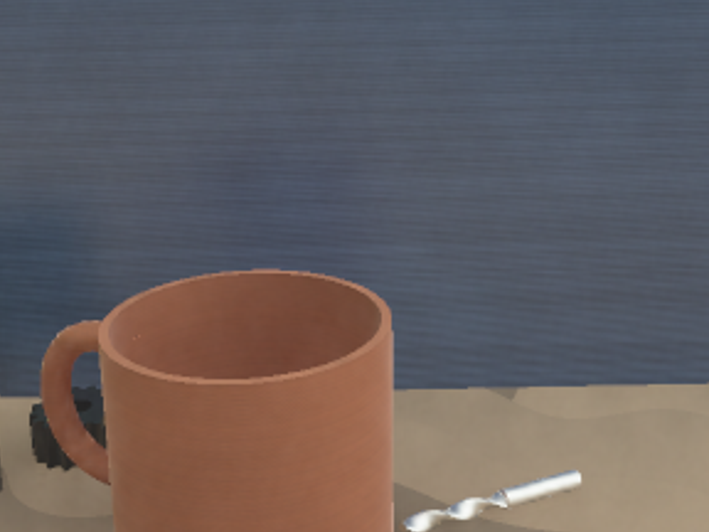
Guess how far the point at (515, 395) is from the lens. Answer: approx. 17.4 inches
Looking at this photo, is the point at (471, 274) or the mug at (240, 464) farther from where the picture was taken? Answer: the point at (471, 274)
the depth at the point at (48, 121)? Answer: approx. 16.0 inches
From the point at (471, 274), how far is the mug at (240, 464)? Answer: approx. 7.1 inches
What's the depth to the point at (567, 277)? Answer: approx. 17.0 inches
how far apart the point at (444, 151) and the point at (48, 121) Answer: approx. 6.3 inches
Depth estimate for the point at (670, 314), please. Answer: approx. 17.2 inches
